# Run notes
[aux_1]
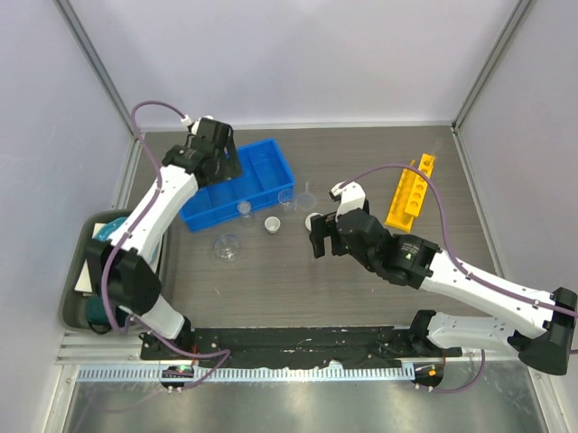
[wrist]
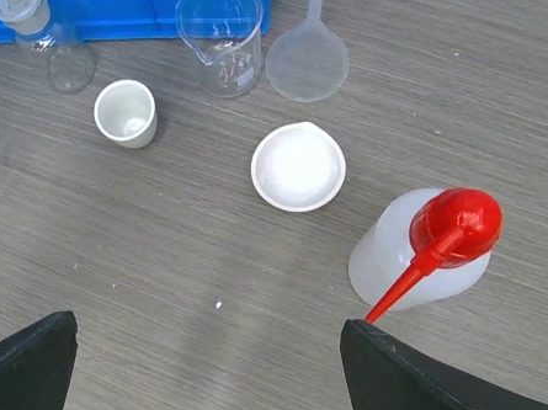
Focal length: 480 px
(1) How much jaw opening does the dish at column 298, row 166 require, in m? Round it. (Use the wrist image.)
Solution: 0.06 meters
